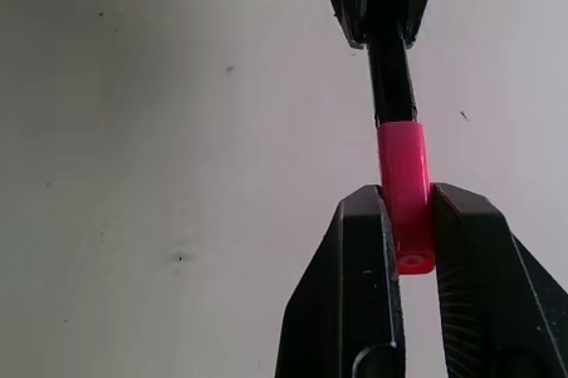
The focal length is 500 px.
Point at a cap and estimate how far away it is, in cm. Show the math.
Pixel: (402, 181)
Edges: (400, 120), (414, 274)
Span in pixels = √((414 - 400)² + (274 - 120)²) = 155 px
Actual span ≈ 3.1 cm
Depth = focal length × actual span / span in pixels = 500 × 3.1 / 155 = 10.0 cm
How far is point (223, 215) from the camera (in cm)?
18.6
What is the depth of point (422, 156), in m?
0.10
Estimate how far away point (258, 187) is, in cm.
19.3
